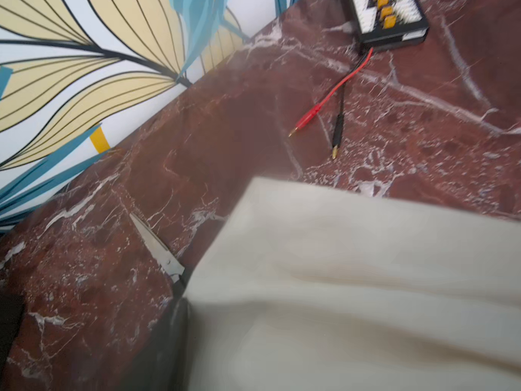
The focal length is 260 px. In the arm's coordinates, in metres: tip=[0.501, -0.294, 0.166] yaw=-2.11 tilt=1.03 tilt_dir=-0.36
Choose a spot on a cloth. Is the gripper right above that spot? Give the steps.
Cloth: pixel (294, 297)
Where the gripper would land: (280, 316)
Gap right in the picture ≈ 0.015 m
Gap up in the picture ≈ 0.012 m
Picture right, in the arm's axes = (cos(yaw), sin(yaw)) = (cos(-2.11), sin(-2.11)) = (-0.513, -0.858)
Picture up, in the arm's axes = (-sin(yaw), cos(yaw)) = (0.858, -0.513)
Move = gap right × picture right + gap up × picture up = 0.015 × (-0.513, -0.858) + 0.012 × (0.858, -0.513) = (0.003, -0.019) m
Goal = tip + move = (0.501, -0.294) + (0.003, -0.019) = (0.504, -0.313) m
Distance to move = √(0.003² + (-0.019)²) = 0.019 m
Lined up (within 0.02 m)? 0.019 < 0.02, so yes
